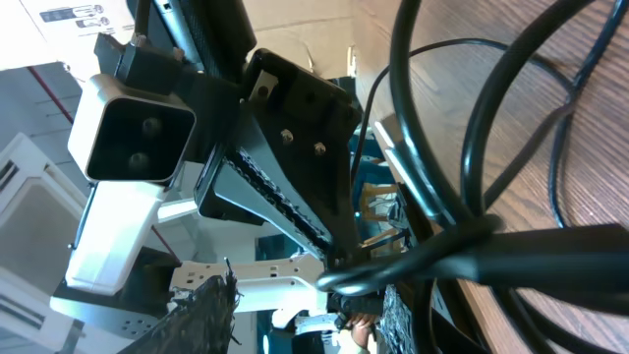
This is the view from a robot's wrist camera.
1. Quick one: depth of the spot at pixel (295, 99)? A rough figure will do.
18 centimeters.
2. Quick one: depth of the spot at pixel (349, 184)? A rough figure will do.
16 centimeters.
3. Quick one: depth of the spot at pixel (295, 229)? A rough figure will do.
14 centimeters.
